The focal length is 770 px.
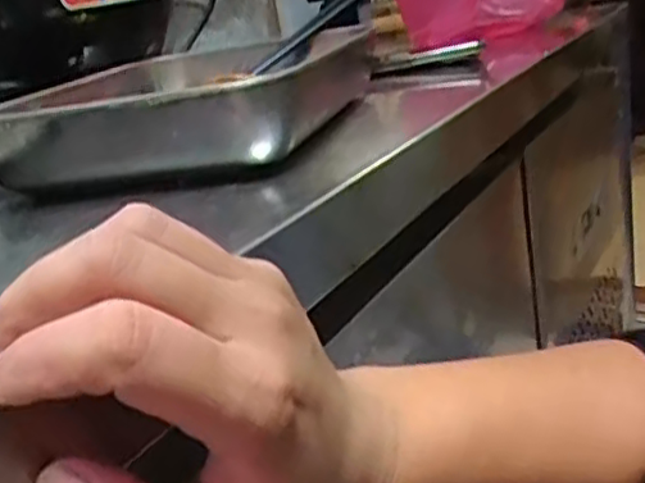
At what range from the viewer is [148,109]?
36.6 centimetres

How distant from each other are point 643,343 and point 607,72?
83.5 cm

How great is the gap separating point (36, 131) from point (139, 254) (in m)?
0.221

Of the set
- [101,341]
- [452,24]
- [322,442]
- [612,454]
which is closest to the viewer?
[101,341]

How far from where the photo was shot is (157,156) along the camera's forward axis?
387mm

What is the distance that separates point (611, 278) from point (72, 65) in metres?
1.342

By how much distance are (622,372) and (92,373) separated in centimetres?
21.1

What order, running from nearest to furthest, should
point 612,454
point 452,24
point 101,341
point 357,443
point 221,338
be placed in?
point 101,341
point 221,338
point 357,443
point 612,454
point 452,24

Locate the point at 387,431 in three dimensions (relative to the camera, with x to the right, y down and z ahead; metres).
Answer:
(0.023, 0.066, 0.267)

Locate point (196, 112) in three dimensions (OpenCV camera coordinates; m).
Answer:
(-0.059, -0.061, 0.365)

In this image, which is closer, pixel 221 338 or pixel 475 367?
pixel 221 338

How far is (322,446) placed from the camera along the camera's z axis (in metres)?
0.228

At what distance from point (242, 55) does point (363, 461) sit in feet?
1.379

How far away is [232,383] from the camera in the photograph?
19.4 cm

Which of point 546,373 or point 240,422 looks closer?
point 240,422

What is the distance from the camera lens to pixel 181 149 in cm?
37.9

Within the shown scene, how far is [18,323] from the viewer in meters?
0.201

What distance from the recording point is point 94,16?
2.274 ft

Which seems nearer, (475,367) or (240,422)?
(240,422)

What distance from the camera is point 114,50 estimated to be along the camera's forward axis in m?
0.734

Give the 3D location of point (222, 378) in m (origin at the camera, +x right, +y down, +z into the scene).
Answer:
(-0.025, 0.034, 0.194)

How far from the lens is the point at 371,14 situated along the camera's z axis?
4.186 feet
